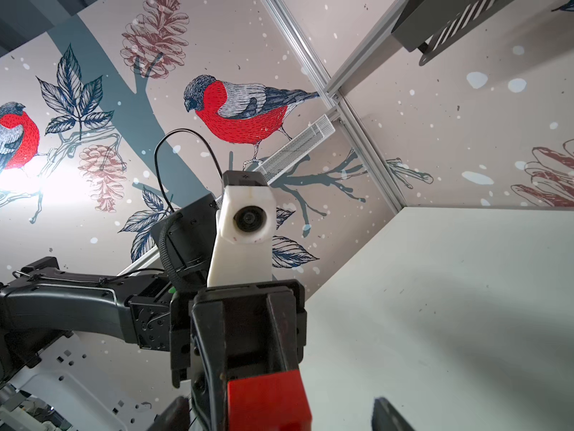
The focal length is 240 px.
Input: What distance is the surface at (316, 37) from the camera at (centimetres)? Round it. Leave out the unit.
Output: 67
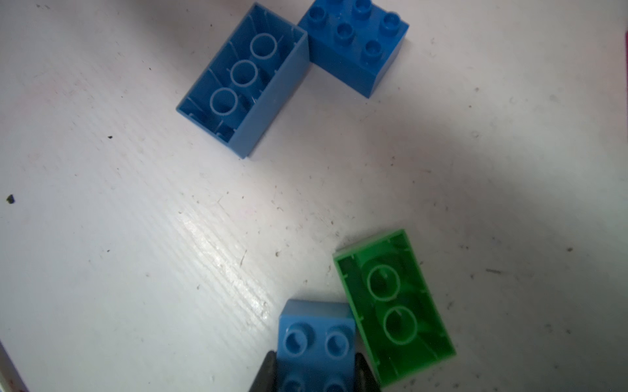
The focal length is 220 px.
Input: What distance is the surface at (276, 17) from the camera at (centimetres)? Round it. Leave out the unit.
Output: 11
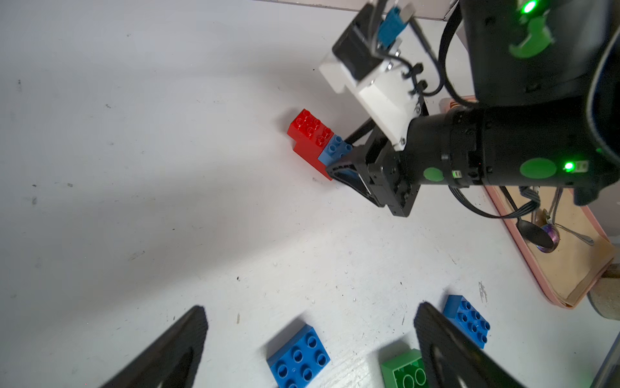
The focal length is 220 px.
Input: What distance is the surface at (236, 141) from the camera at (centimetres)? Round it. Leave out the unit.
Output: 27
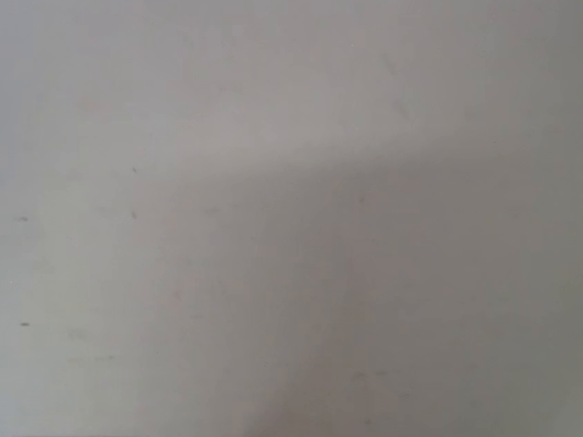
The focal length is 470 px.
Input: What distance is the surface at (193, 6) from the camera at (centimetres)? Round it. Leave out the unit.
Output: 14
